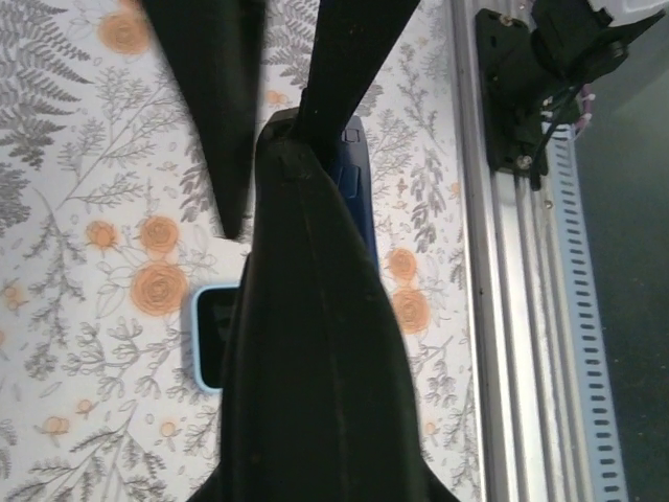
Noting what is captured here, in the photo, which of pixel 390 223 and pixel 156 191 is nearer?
pixel 156 191

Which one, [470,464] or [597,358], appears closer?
[470,464]

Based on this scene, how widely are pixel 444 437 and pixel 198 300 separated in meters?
0.226

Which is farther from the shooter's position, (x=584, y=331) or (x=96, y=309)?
(x=584, y=331)

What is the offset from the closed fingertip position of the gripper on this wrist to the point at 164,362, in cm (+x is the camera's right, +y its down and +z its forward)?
(-11.4, 4.3, 21.1)

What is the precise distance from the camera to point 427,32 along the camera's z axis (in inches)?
19.23

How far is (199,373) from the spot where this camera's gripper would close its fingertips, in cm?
23.1

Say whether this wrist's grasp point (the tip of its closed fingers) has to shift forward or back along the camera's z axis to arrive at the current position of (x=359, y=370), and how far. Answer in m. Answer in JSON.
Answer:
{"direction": "back", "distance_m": 0.049}

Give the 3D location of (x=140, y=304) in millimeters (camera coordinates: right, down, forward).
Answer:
(-136, 38, 310)

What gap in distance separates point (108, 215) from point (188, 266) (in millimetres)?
67

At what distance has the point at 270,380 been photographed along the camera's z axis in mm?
46

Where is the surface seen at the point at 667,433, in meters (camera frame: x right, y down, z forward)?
(0.322, 0.177, 0.453)

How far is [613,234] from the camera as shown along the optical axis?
0.504 m

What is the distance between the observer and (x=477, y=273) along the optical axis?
1.410 ft

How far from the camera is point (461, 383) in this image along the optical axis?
39.0cm

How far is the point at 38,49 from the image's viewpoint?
32.9 centimetres

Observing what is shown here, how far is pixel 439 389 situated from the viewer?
0.381 m

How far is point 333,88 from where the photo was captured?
88mm

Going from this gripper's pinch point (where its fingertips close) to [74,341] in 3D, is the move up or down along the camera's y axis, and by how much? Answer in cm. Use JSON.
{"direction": "down", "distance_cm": 2.6}

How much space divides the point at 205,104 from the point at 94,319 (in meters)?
0.260

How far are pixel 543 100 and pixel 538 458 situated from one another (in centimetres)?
34.1

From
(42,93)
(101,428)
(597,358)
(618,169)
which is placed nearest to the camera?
(101,428)

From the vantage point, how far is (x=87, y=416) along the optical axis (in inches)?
11.05

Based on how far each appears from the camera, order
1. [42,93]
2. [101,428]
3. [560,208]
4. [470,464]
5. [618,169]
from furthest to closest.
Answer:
[618,169], [560,208], [470,464], [42,93], [101,428]

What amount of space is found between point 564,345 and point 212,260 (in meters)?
0.335

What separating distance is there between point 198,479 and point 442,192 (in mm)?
317

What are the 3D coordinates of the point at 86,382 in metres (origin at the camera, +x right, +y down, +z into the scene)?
(-0.162, 0.085, 0.285)
